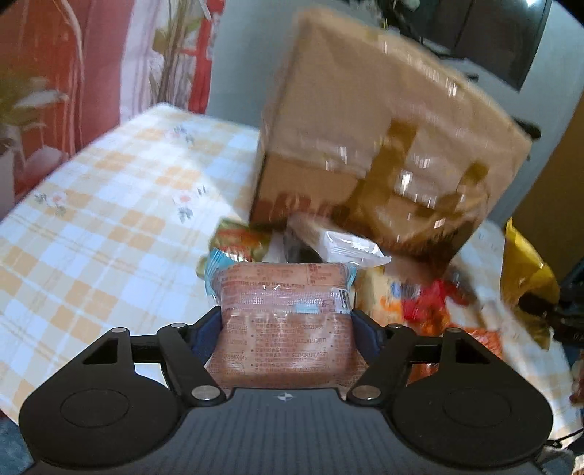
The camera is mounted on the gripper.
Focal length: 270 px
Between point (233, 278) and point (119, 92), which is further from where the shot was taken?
point (119, 92)
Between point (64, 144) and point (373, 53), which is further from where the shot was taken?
point (64, 144)
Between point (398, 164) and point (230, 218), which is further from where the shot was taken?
point (230, 218)
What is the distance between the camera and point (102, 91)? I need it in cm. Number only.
33.1
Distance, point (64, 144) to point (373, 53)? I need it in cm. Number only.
43.8
